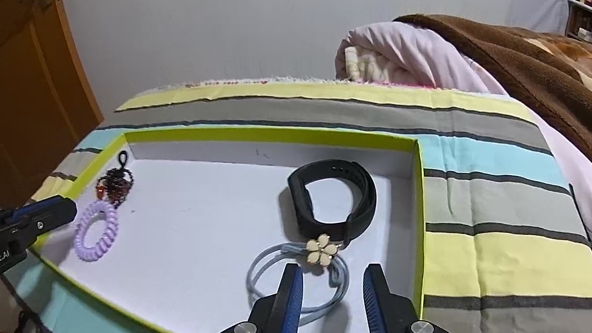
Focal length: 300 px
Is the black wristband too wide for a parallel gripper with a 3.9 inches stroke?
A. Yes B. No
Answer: B
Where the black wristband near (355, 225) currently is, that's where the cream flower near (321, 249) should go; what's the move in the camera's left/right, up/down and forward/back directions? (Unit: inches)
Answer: Right 0.7 inches / up 0.5 inches / forward 0.5 inches.
